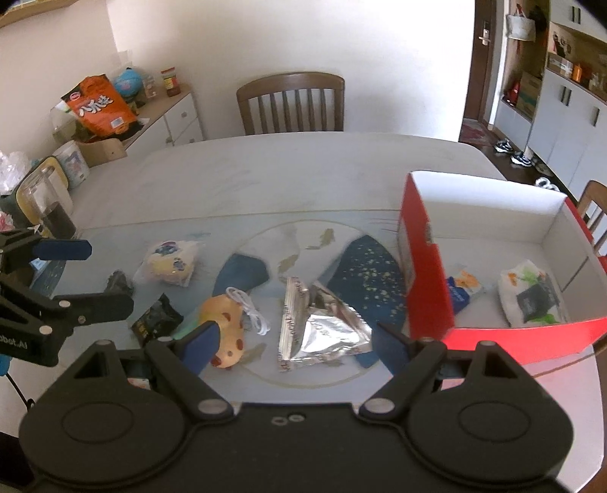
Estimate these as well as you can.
**Relative to the box at (485, 225), is the silver foil packet at (321, 329) on the left or the right in the image?**
left

**Where is the box at (485, 225) vertically in the frame compared to the silver foil packet at (321, 329), up or down?**
up

**Assess: is the silver foil packet at (321, 329) narrow enough for a finger spread of 20 cm? Reply YES or NO.**
YES

